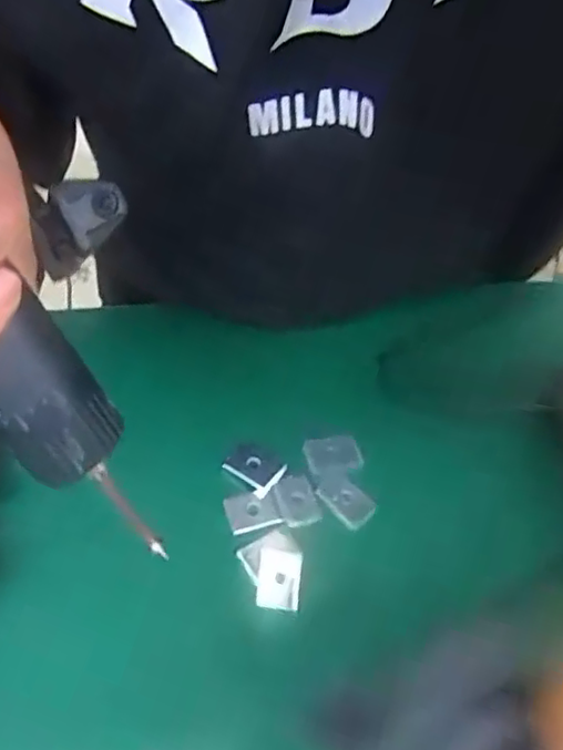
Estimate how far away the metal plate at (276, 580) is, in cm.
33.9
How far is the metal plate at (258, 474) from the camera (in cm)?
37.0
